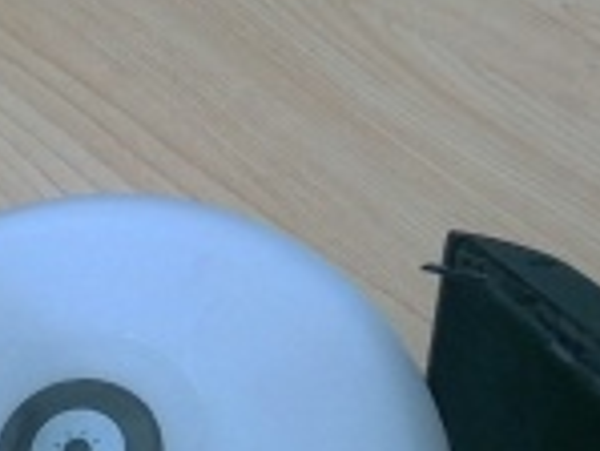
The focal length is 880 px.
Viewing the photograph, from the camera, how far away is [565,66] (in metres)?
0.329

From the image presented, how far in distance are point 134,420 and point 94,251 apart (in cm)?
3.5

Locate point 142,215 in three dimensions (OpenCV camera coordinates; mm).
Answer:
(-19, -1, 105)

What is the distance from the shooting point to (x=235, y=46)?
13.24 inches

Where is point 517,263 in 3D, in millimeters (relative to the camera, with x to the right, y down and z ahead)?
(21, 4, 94)

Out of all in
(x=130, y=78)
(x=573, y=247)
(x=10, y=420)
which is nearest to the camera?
(x=10, y=420)

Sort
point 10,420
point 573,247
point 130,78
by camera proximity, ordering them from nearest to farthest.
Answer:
point 10,420 < point 573,247 < point 130,78

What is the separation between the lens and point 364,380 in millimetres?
92

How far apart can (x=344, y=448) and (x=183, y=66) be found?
0.852 ft

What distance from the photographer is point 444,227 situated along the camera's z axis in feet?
0.915

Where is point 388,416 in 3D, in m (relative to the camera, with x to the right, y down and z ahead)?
(0.008, 0.019, 0.090)

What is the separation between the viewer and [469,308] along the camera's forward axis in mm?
95

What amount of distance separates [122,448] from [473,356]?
0.036 metres

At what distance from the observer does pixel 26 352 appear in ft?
0.293

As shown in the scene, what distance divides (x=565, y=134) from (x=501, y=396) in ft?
0.755

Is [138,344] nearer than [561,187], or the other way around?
[138,344]

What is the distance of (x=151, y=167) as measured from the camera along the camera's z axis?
0.294 metres

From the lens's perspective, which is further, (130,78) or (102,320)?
(130,78)

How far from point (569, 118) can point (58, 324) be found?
0.809 ft

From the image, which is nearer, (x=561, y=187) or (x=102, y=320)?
(x=102, y=320)

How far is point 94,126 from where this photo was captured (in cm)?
30.7

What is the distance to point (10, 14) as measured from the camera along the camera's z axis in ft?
1.154

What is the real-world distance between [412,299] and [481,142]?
0.226 feet
